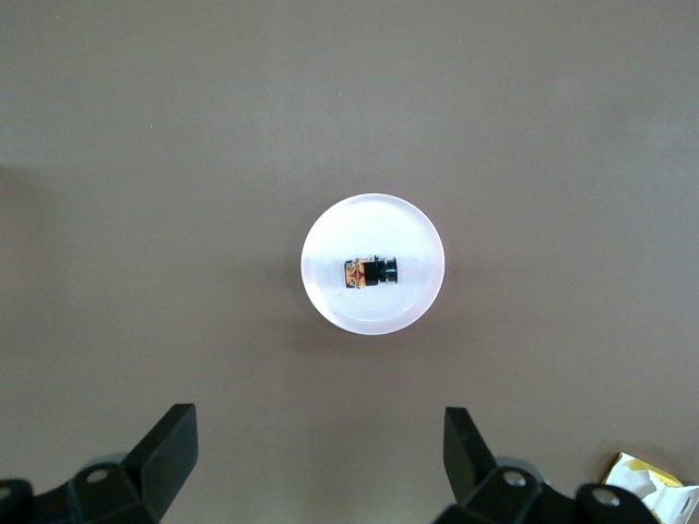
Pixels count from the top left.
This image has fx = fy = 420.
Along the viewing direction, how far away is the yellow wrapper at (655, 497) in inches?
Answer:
23.4 inches
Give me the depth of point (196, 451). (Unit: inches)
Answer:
6.1 inches
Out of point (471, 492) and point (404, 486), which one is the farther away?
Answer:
point (404, 486)
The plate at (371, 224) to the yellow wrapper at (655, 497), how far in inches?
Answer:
21.9 inches
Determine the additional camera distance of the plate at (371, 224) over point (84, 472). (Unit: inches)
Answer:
17.6 inches
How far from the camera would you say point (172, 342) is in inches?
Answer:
22.7 inches
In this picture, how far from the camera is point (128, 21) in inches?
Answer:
20.2 inches
